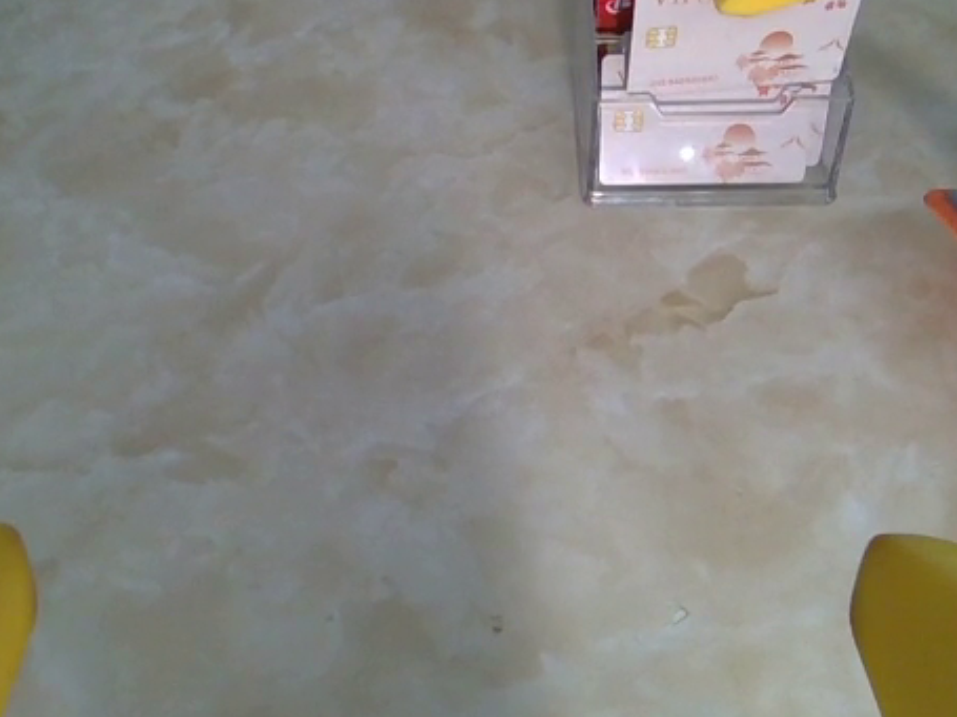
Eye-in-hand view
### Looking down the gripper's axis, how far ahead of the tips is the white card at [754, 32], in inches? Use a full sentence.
The gripper's remaining advance to be level with the white card at [754, 32] is 10.2 inches.

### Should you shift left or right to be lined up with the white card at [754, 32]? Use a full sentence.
The white card at [754, 32] lies to the gripper's right.

